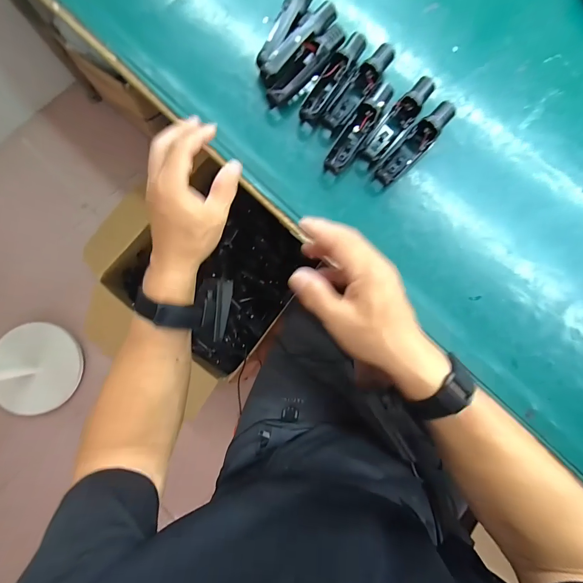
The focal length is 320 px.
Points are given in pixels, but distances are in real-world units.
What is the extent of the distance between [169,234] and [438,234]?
0.973 feet

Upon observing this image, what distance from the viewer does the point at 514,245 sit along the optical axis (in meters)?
0.376

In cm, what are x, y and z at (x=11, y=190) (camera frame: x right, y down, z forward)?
(-106.9, -38.6, 124.2)

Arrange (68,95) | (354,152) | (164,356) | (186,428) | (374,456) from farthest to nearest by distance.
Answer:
(68,95) → (186,428) → (374,456) → (354,152) → (164,356)

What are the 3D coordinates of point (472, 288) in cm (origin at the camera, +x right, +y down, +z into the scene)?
(21.0, -0.3, 36.7)

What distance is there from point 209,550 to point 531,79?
2.046 feet

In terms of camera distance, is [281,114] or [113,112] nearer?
[281,114]

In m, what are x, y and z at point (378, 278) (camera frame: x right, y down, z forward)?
(0.070, -0.011, 0.256)

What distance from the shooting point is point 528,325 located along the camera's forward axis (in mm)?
361

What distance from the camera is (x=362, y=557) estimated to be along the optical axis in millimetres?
263

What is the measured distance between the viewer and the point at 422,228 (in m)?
0.374

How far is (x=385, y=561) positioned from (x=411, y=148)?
426mm

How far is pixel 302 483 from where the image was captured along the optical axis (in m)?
0.361

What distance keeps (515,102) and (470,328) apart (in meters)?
0.296

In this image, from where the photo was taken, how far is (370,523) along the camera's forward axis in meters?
0.300

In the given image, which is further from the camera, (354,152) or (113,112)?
(113,112)

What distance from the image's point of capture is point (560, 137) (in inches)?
15.54

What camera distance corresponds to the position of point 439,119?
369mm

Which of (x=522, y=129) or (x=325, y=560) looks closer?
(x=325, y=560)

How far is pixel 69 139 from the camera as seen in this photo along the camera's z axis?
4.158 feet

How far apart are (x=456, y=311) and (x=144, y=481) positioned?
14.51 inches

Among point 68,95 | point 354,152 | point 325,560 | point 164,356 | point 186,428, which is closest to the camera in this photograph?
point 325,560

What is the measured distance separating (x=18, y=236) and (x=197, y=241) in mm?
1385
